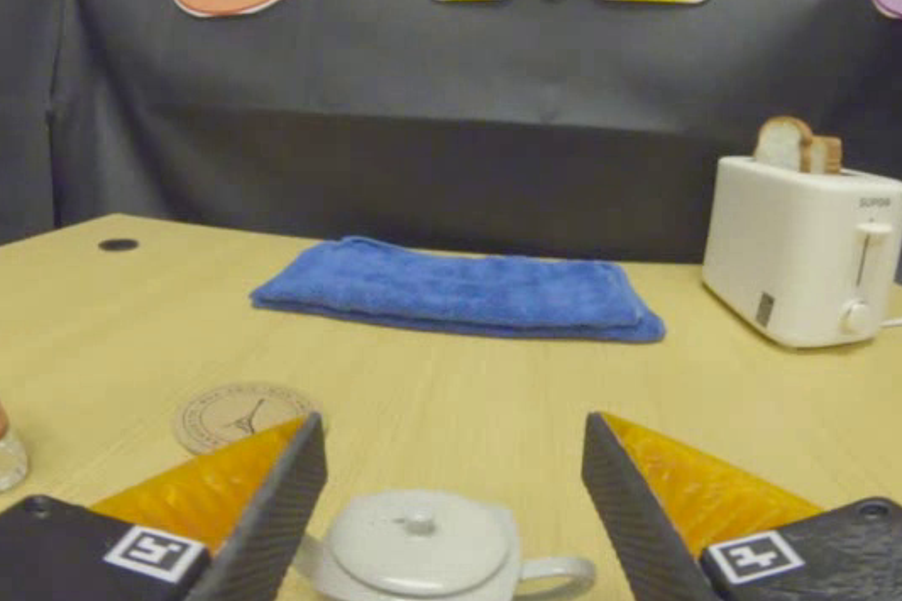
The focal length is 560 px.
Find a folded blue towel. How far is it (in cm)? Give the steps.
Location: (459, 290)
Edges: (281, 272), (651, 311)
Apparent size = sqrt((651 - 281)^2 + (311 - 272)^2) = 372 px
Actual size ≈ 33.3 cm
Depth = focal length * actual size / apparent size = 560 * 33.3 / 372 = 50.1 cm
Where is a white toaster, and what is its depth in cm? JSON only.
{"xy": [806, 248], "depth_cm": 38.5}
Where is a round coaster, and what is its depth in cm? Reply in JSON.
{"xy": [241, 413], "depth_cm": 29.4}
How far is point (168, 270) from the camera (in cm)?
54.9
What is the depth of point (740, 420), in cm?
30.2
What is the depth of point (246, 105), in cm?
73.4
